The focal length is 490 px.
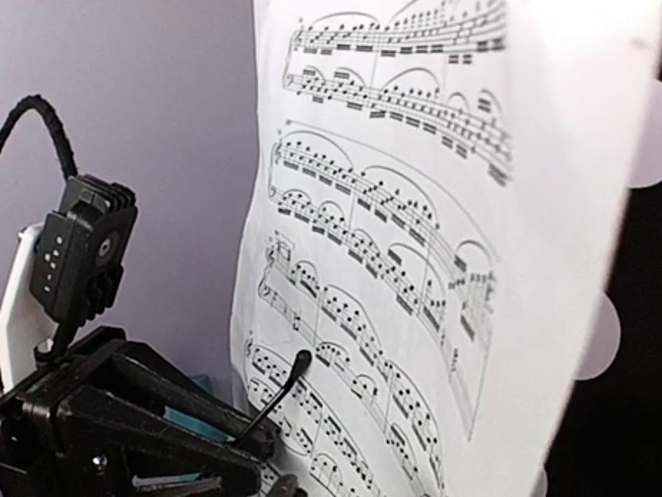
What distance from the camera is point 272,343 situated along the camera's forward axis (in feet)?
0.656

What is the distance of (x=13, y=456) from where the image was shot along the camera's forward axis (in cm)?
14.5

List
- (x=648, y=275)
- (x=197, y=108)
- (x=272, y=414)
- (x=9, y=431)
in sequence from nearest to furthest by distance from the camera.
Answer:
(x=648, y=275) → (x=9, y=431) → (x=272, y=414) → (x=197, y=108)

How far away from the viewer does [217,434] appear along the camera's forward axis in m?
0.227

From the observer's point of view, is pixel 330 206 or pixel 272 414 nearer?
pixel 330 206

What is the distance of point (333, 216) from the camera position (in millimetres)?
154

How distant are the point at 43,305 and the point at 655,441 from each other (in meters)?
0.193

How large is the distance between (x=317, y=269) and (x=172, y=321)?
633mm

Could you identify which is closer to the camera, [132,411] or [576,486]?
[576,486]

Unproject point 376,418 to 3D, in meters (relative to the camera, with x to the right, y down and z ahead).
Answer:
(0.013, 0.051, 0.141)

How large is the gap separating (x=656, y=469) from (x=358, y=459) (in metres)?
0.097

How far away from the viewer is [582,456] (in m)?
0.089

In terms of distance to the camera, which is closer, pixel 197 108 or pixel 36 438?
pixel 36 438

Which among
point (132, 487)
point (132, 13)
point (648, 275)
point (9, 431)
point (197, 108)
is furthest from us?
point (197, 108)

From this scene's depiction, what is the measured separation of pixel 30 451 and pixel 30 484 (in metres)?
0.013

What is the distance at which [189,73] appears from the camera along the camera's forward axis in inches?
25.08

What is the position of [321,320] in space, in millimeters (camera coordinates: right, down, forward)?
(-3, 24, 165)

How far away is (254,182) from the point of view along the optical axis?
2.492 ft

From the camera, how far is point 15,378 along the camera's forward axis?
0.543 ft

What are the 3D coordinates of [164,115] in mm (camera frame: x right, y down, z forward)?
(-233, -182, 635)

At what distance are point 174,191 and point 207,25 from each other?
0.241 meters

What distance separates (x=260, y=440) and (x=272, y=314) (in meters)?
0.053

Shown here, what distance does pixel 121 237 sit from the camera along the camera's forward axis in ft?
0.590
